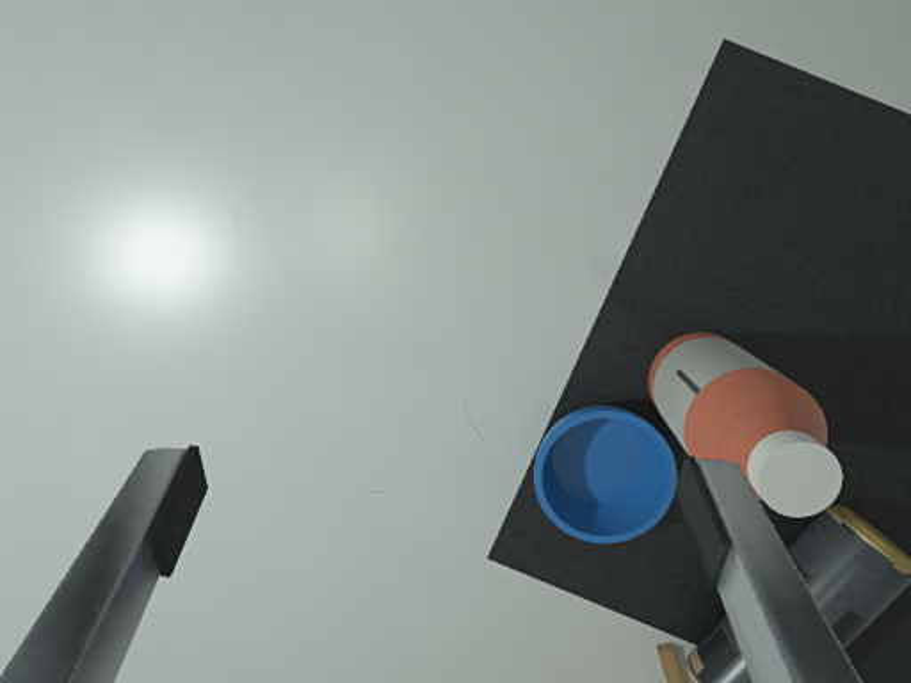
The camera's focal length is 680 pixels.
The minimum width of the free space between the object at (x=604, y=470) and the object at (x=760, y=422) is 0.6 centimeters.
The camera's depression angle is 78°.
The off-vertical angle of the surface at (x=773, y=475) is 90°.
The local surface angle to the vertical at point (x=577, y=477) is 90°.
